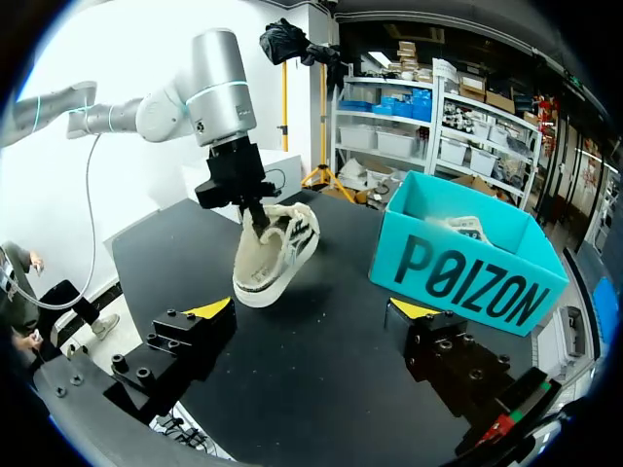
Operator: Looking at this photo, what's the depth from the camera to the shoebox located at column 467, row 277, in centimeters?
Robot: 25.6 centimeters
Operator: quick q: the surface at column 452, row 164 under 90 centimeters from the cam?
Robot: no
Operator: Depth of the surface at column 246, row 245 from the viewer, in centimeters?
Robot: 33.8 centimeters
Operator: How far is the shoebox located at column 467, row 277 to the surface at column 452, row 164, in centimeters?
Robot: 193.1 centimeters
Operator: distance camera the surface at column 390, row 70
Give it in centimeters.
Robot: 166.8 centimeters
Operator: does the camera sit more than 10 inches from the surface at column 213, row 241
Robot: yes
